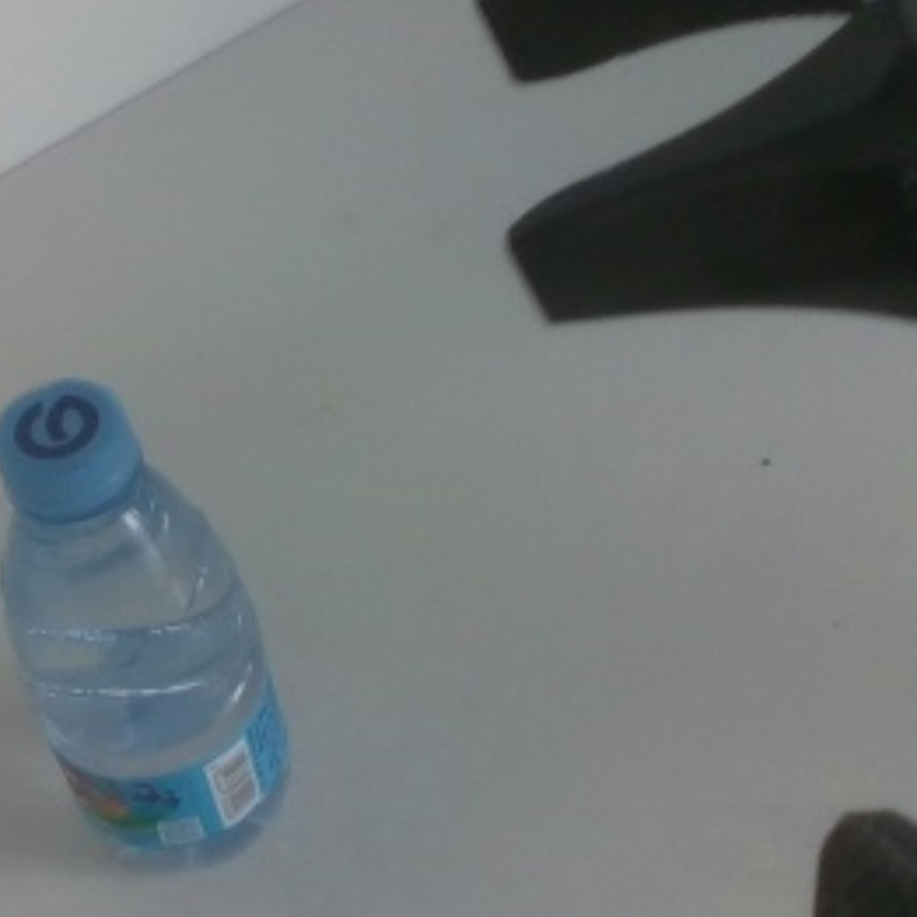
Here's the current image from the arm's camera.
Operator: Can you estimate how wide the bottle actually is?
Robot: 2.3 inches
